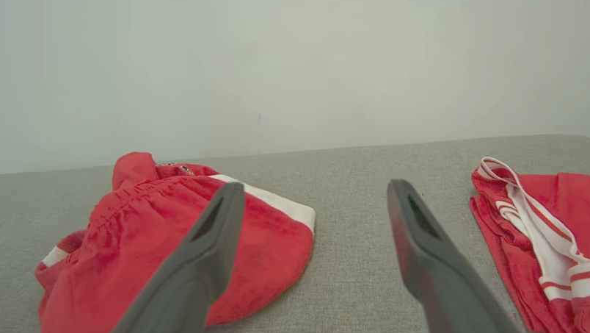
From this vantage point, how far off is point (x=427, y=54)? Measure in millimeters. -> 575mm.
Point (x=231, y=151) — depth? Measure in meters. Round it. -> 0.70m.
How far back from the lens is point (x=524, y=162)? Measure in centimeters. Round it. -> 38cm.
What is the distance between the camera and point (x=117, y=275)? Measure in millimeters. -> 226mm.
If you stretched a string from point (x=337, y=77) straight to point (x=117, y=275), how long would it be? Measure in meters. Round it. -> 0.48m.
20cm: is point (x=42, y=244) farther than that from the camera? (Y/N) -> Y.
